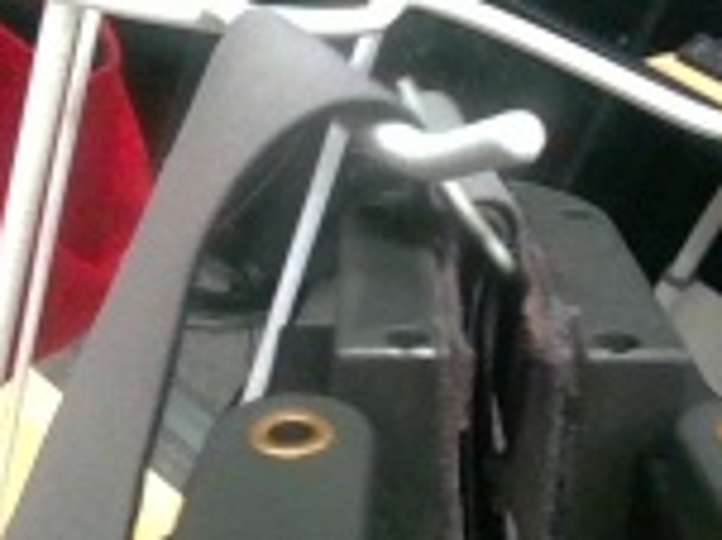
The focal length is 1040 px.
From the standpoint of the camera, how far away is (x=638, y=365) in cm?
7.6

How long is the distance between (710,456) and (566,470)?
0.012 m

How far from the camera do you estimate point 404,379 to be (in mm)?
79

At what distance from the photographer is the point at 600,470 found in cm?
7.8

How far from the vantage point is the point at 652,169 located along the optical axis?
6.758 feet

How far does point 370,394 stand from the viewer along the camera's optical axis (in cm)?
7.9

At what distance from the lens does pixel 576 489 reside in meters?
0.079

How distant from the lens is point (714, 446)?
70 millimetres

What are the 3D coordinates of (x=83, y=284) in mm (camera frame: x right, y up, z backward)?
(-69, -3, -260)

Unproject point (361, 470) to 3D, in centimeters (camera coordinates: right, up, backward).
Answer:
(0.0, -1.3, -6.8)

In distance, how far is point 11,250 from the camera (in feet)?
0.594

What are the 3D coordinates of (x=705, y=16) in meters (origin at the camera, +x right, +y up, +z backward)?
(0.509, 0.376, -1.522)

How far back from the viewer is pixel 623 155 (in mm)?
2066
